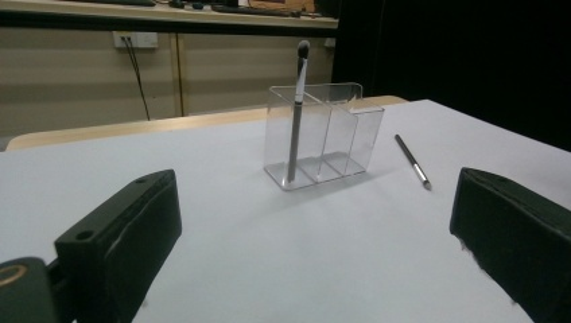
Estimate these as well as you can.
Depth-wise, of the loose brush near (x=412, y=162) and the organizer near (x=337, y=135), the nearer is the organizer.
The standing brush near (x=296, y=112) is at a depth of 27.7 cm.
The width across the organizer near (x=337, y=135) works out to 13.2 cm.
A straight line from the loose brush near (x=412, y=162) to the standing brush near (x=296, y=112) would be 22.1 cm long.
